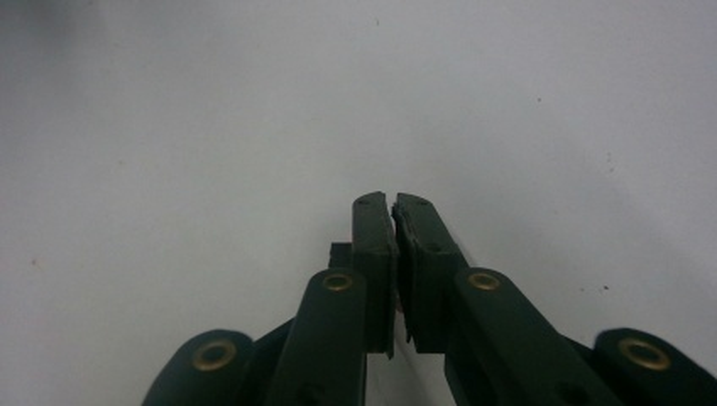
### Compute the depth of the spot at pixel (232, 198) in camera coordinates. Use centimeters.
About 12.2 centimeters.

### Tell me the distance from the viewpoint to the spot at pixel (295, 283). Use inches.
About 4.3 inches.

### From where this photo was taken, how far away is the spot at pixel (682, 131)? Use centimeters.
About 11.9 centimeters.

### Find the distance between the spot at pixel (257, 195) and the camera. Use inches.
About 4.8 inches.

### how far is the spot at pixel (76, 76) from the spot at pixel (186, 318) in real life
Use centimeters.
About 11.8 centimeters.

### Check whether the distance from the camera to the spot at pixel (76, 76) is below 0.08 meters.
No.

